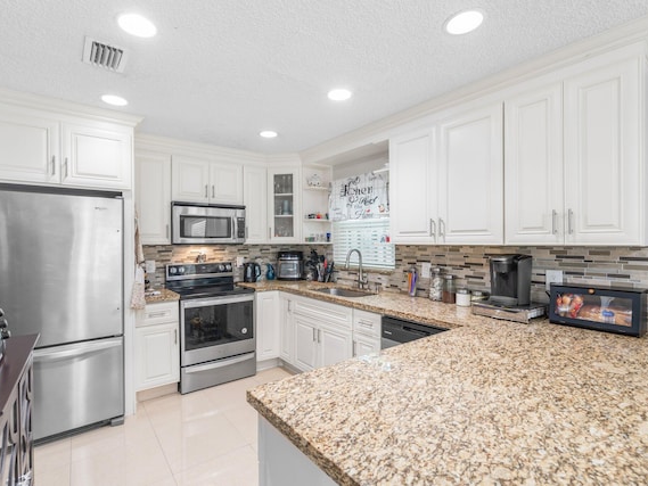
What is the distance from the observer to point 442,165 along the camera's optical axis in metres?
2.41

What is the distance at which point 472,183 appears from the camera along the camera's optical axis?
7.37 feet

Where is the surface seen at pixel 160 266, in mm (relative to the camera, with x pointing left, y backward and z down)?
(1646, -3411, 239)

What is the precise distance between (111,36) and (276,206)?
237 cm

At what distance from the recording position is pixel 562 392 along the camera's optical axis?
104 centimetres

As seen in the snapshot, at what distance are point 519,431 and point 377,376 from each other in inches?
17.5

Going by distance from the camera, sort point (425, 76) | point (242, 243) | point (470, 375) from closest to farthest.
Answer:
point (470, 375)
point (425, 76)
point (242, 243)

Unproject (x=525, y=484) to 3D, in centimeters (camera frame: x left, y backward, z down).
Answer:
(-37, -64, 44)

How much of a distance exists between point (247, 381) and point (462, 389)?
8.69ft

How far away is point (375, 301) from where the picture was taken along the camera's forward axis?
8.77 ft

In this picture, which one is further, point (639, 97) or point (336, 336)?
point (336, 336)

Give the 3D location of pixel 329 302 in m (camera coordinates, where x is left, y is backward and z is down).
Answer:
(-0.05, -2.89, 0.50)

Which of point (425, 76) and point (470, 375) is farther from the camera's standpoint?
point (425, 76)

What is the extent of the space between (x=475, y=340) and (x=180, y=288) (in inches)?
112

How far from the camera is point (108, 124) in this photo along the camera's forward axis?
2.55 m

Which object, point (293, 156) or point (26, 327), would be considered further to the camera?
point (293, 156)

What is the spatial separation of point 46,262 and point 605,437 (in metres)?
2.88

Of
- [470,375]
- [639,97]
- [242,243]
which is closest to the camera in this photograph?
[470,375]

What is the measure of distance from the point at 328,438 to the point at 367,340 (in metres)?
1.80

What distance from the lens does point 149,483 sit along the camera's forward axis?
192 centimetres

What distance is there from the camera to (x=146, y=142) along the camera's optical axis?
10.3ft

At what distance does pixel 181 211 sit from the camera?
325 centimetres

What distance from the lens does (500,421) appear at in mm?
860
